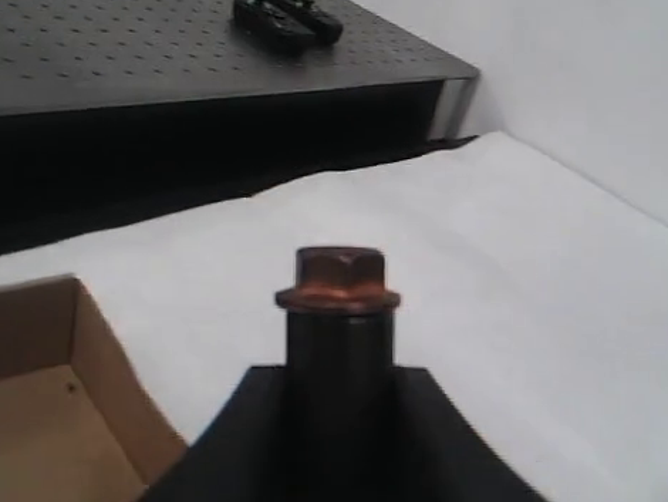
In camera coordinates, the black sleeve @ [337, 343] has a depth of 4.1 inches.
The depth of pixel [617, 206] exceeds that of the copper bolt @ [337, 280] by 23.1 inches.
Relative to the camera, the cardboard box @ [118, 407] sits at a depth of 12.4 inches.
The image puts pixel [496, 134] at a depth of 30.2 inches.
Measured from the camera, pixel [545, 306] is 19.8 inches away.
Compared with pixel [454, 444], pixel [365, 86] is farther from the lens by 21.4 inches.
The distance from the camera to pixel [259, 425] is 3.7 inches.
The range from the camera to pixel [353, 9] is 33.4 inches.
